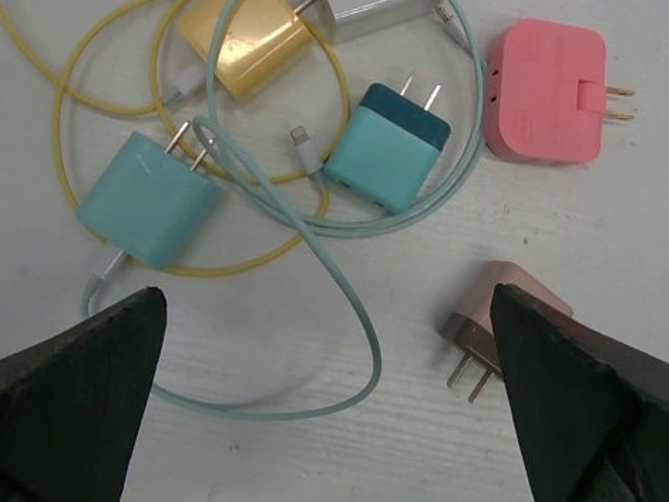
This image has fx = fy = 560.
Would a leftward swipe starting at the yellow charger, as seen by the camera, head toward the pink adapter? no
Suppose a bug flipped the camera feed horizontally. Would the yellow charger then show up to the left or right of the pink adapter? right
